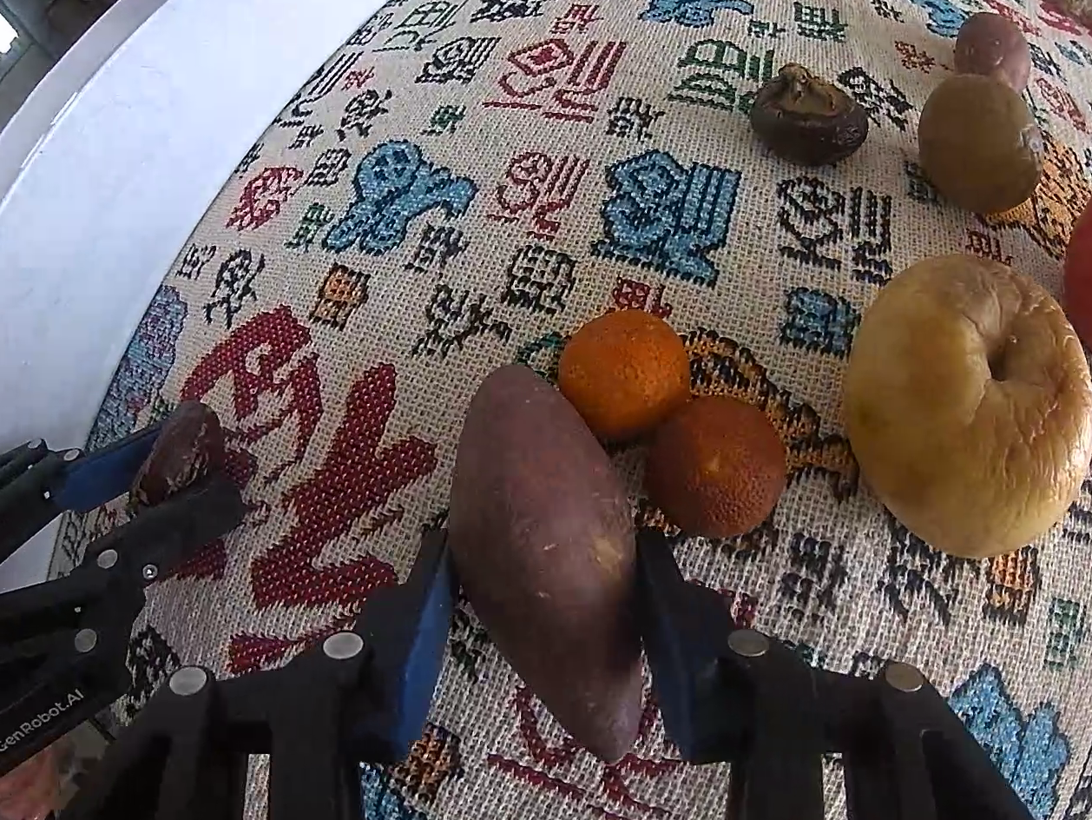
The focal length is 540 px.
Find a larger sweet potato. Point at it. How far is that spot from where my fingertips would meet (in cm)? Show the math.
Where the fingertips would meet: pixel (545, 553), depth ≈ 12.9 cm
Larger sweet potato: pixel (540, 528), depth ≈ 9.6 cm
Ahead = object depth − fingertip depth = 9.6 − 12.9 = -3.3 cm
Right of the fingertips ≈ -0.1 cm
Down from the fingertips ≈ -1.4 cm
Distance = √(ahead² + right² + down²) = √((-3.3)² + (-0.1)² + (-1.4)²) = 3.6 cm
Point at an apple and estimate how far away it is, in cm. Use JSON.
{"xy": [969, 383], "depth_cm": 7.4}
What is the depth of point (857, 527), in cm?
11.4
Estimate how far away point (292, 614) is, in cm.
13.7
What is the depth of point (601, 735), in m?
0.09
